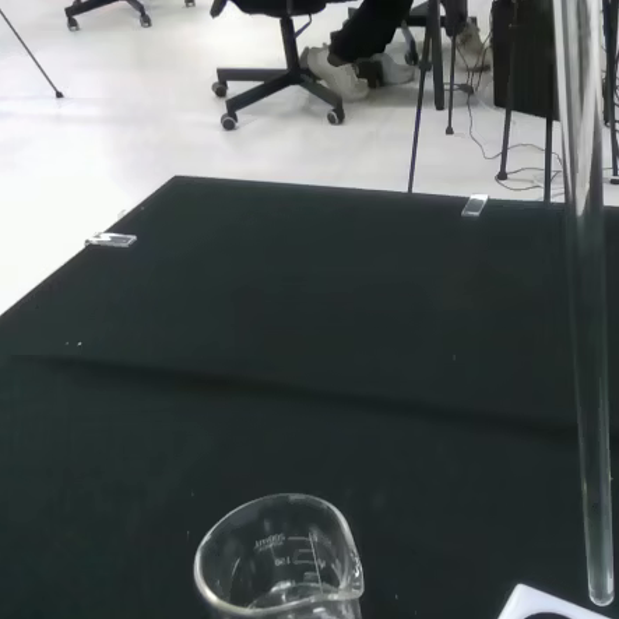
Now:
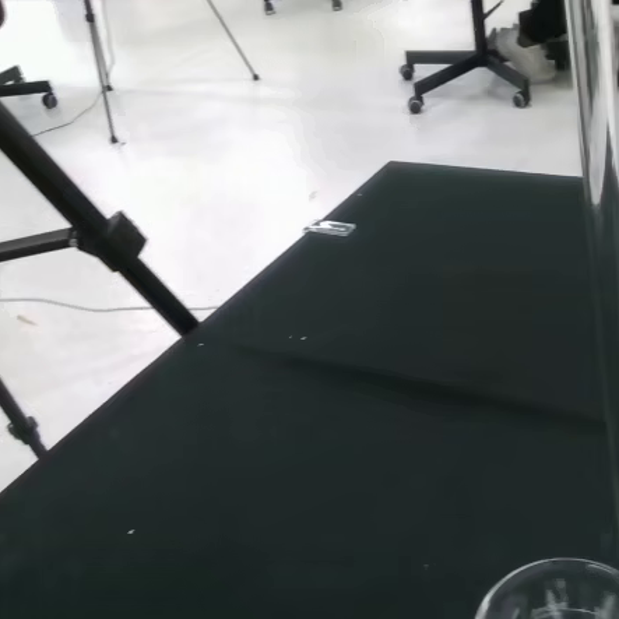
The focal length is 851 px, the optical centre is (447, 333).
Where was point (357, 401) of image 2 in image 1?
[129, 397]
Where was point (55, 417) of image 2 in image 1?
out of view
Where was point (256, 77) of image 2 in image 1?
[59, 95]
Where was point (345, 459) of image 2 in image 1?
[116, 448]
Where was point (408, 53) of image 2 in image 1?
[219, 71]
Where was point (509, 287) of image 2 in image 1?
[280, 287]
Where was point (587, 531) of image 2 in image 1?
[332, 488]
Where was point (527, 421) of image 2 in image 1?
[288, 402]
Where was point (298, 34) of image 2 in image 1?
[103, 50]
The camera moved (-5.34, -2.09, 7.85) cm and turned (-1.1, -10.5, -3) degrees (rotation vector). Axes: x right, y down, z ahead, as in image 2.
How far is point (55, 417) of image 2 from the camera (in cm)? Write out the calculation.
In image 1: out of view, so can't triangulate
Depth by eye ≈ 175.7 cm
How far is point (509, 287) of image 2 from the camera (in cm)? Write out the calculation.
In image 1: (280, 287)
Lens distortion: small
Corrected for the turn = (280, 287) rotated by (1.1, 10.5, 3) degrees = (441, 267)
Shift in x = 441 - 509 = -68 px
Pixels from centre = 441 - 447 = -6 px
Depth = (focal length · move right - pixels from centre · move ahead) / shift = (851 · (-5.34) - (-6) · 7.85) / (-68) = (-4544.34 - (-47.1)) / (-68) = -4497.24 / (-68) = 66.1 cm
